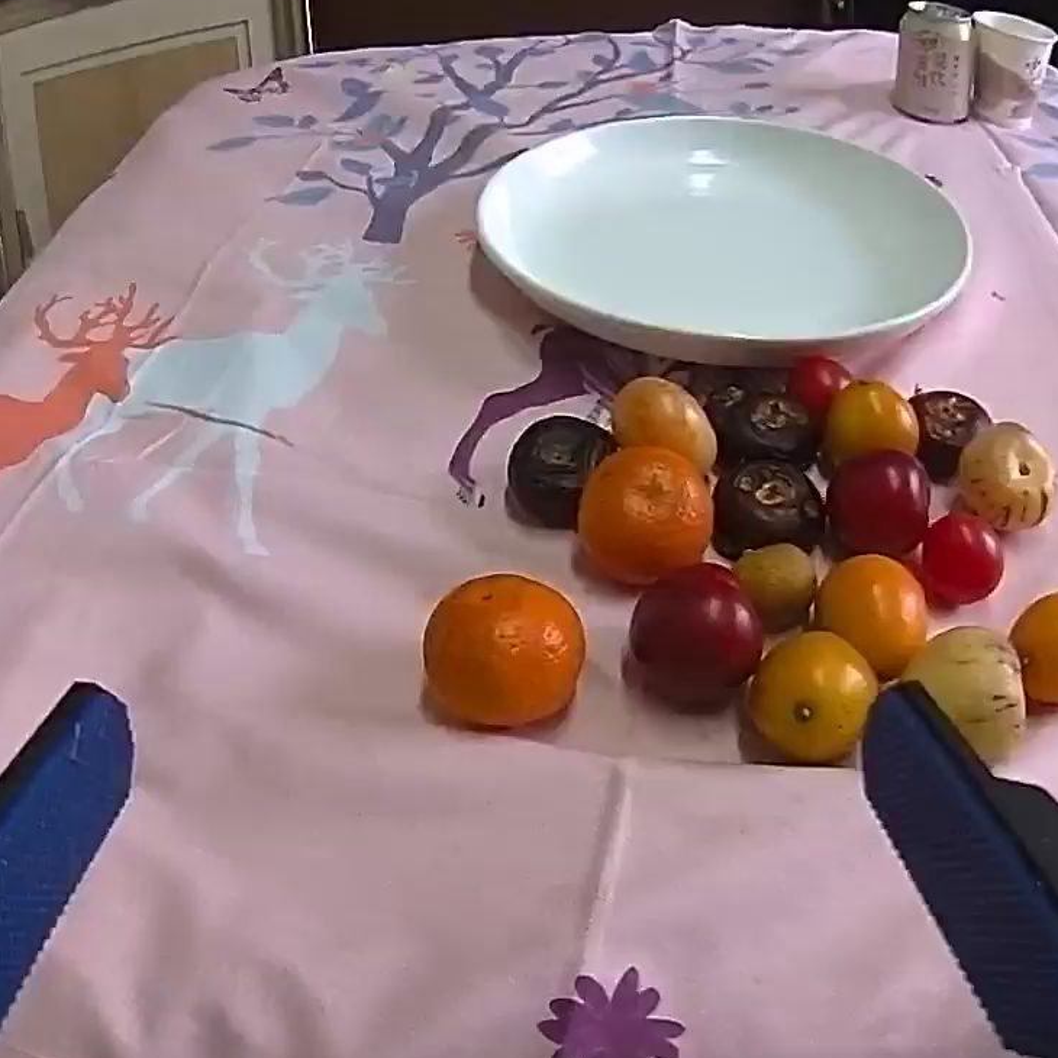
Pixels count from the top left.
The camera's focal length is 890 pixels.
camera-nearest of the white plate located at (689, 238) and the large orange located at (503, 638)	the large orange
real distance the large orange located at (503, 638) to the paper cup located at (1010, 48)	624 mm
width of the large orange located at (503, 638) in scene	45 mm
